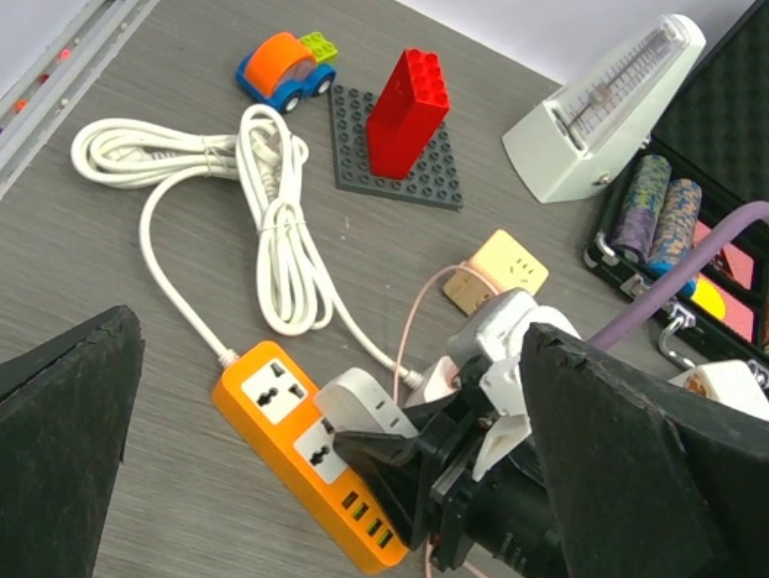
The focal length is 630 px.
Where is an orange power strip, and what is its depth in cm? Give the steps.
Location: (265, 391)
Opposite edges: (236, 362), (405, 554)
Size in the image = √((405 - 236)² + (554 - 362)²) = 256 px
Actual size ≈ 15.8 cm
Distance = focal length × actual size / size in the image = 630 × 15.8 / 256 = 38.9 cm
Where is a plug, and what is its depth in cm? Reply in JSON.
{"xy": [502, 259], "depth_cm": 51.5}
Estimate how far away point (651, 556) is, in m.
0.086
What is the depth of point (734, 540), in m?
0.069
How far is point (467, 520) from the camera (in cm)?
30.3
